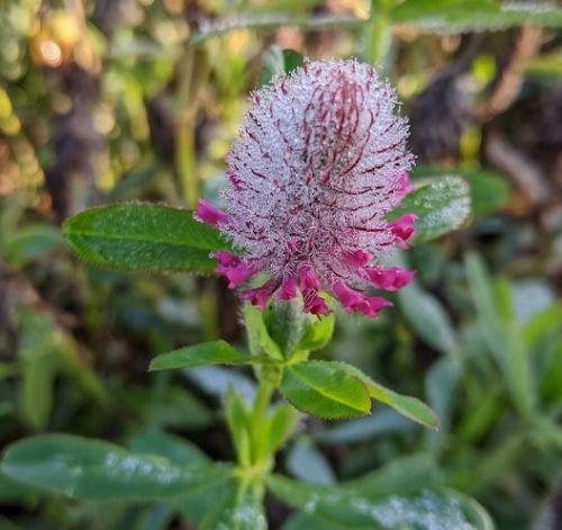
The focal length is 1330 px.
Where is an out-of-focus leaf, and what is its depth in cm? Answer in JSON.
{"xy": [271, 24], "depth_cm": 30.9}
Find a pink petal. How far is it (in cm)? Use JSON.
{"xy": [359, 301], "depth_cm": 23.4}
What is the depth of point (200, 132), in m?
0.415
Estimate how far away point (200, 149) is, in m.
0.417
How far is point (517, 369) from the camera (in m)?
0.361
